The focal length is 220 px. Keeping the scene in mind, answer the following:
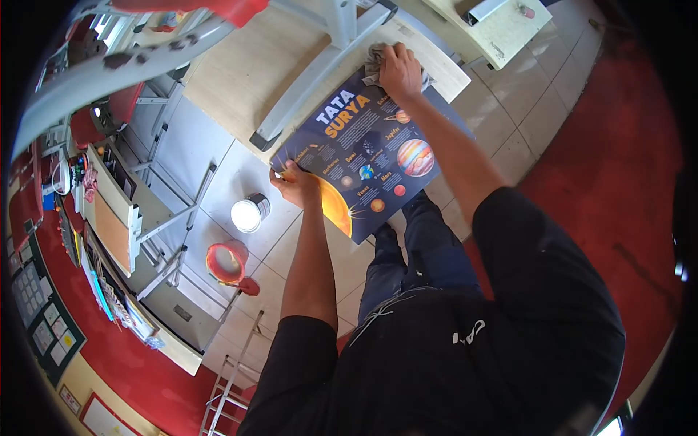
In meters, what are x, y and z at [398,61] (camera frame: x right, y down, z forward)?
(0.096, -0.315, 0.342)

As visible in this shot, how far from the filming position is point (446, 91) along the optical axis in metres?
0.422

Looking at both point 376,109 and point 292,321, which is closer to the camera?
point 292,321

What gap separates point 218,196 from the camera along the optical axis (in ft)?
4.136

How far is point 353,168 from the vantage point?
49.8 centimetres

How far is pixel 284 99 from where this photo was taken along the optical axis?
1.329 ft

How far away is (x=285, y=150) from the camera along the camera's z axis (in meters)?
0.486

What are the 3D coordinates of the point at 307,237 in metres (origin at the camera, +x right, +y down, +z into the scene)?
(-0.080, 0.027, 0.424)

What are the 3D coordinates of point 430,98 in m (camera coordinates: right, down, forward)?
(0.183, -0.280, 0.421)

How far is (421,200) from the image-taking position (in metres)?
0.852

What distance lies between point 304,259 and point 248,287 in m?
1.403

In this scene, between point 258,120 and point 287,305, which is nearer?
point 287,305

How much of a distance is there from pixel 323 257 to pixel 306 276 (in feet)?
0.207

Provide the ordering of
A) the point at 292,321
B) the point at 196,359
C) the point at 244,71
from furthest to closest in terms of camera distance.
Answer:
the point at 196,359 > the point at 244,71 > the point at 292,321

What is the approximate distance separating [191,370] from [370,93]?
1932 mm

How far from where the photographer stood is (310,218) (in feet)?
1.513

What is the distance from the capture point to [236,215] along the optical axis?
3.526ft

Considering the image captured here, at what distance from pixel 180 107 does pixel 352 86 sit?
124.9 centimetres

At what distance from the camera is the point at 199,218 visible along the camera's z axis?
132.4 centimetres

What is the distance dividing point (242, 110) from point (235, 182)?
89.1cm

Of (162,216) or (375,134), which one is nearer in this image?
(375,134)

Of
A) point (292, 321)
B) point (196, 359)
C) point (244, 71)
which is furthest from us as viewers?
point (196, 359)

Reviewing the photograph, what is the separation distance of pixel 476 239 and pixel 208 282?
187.3 centimetres
